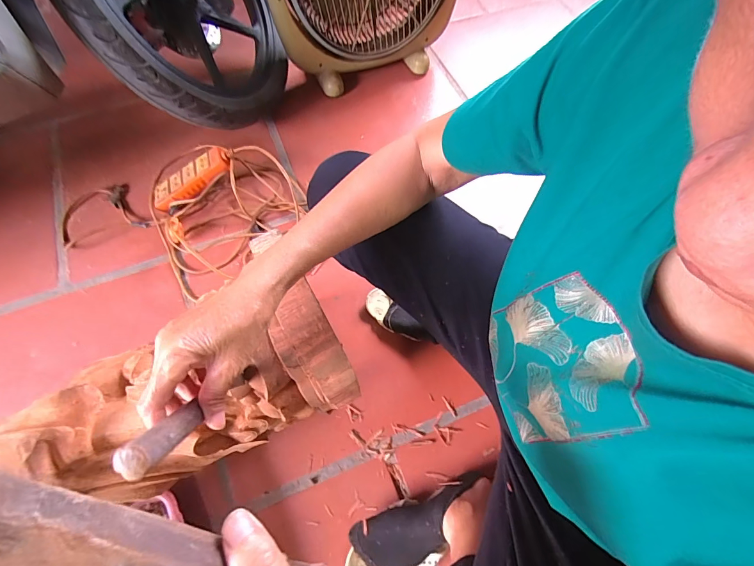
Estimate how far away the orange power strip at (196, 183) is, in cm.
78.5
